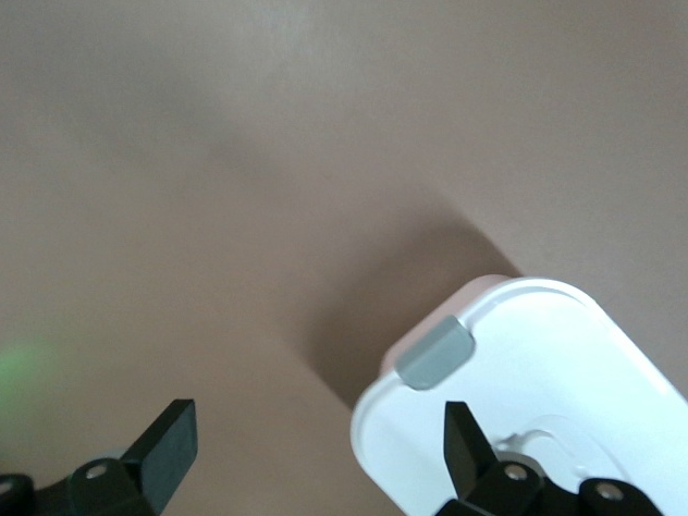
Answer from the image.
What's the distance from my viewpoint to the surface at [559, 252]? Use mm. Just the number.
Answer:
463
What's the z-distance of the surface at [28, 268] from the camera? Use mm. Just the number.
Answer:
522
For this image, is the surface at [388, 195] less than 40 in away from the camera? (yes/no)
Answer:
Yes.
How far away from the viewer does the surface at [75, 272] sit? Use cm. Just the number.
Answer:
51.8
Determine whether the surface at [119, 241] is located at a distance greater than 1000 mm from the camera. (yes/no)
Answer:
No.
